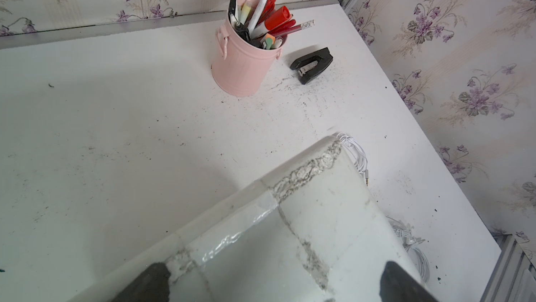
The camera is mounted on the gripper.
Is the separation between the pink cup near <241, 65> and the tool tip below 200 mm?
No.
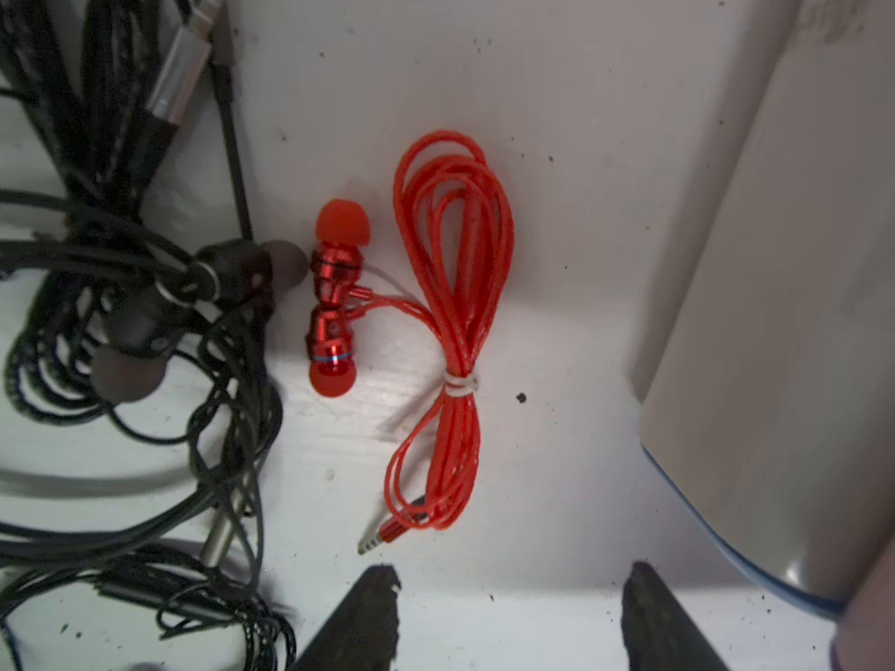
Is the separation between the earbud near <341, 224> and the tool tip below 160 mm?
Yes.
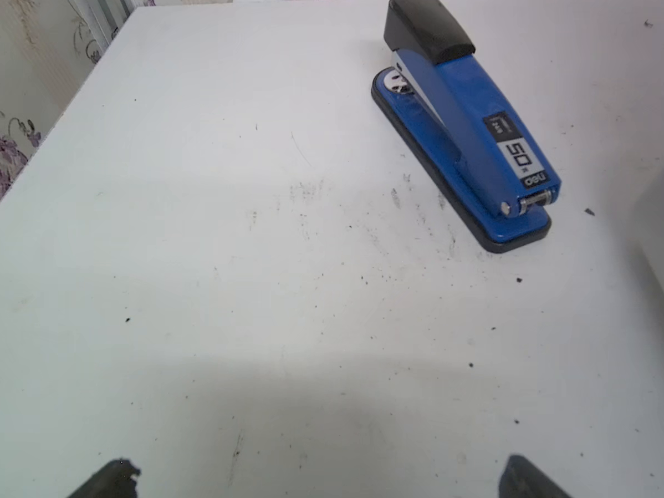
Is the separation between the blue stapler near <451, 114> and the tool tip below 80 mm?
No.
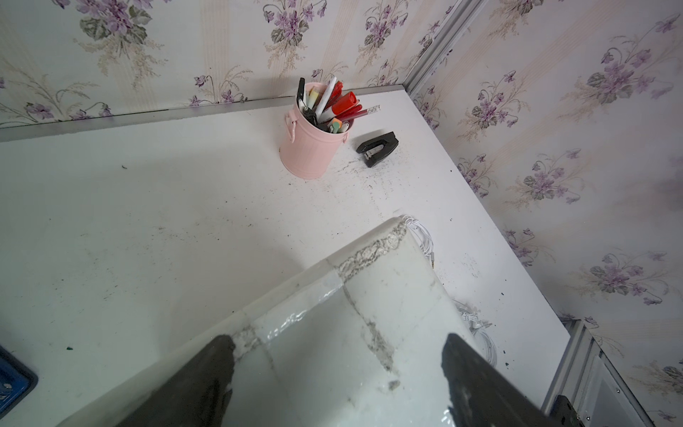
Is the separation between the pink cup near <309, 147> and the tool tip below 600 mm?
Yes.
